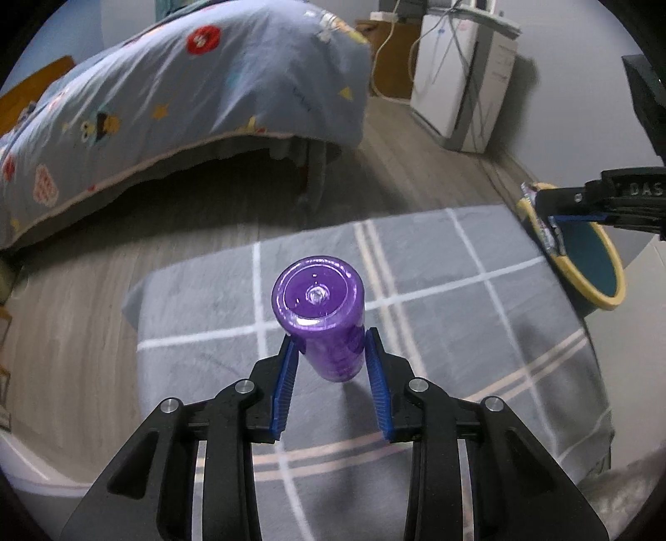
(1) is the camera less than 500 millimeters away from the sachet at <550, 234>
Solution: yes
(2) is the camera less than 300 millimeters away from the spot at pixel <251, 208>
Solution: no
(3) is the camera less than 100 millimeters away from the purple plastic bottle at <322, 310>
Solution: yes
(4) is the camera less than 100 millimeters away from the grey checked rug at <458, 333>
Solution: no
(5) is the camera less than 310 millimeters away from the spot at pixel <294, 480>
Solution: yes
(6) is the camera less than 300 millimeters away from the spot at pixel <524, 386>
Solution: yes
